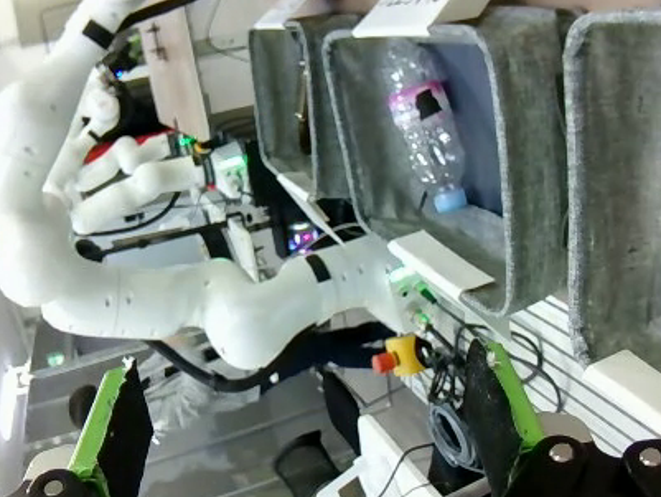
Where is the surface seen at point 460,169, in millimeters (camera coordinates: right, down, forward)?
(131, -78, 589)

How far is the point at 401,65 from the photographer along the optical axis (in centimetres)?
57.2

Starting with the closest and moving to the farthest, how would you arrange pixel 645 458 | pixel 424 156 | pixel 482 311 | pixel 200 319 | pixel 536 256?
pixel 645 458 < pixel 536 256 < pixel 482 311 < pixel 424 156 < pixel 200 319

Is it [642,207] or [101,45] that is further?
[101,45]

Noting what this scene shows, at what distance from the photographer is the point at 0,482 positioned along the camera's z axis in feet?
10.31

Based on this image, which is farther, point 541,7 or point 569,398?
point 569,398

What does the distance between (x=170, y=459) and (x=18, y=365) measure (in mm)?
1534

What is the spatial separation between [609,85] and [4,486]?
3.92m

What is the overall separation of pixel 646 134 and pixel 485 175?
234 mm

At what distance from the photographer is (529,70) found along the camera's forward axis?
37.5cm

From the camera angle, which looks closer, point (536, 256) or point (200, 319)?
point (536, 256)

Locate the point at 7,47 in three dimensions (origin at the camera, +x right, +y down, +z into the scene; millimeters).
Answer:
(-2973, -1864, 4791)

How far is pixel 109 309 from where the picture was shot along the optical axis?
78.3 centimetres

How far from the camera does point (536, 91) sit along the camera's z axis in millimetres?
381

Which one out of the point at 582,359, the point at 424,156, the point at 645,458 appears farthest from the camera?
the point at 424,156

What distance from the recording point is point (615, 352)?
368 mm

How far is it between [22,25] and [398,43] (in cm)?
545.1

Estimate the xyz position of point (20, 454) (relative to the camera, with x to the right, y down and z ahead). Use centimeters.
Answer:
(-213.3, 146.5, 364.0)

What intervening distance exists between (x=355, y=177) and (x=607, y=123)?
36.7cm

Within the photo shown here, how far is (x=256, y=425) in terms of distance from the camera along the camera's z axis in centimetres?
431.2

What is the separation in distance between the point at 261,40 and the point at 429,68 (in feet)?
1.28

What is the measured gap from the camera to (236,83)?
2.54 meters

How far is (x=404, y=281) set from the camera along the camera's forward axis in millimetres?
969
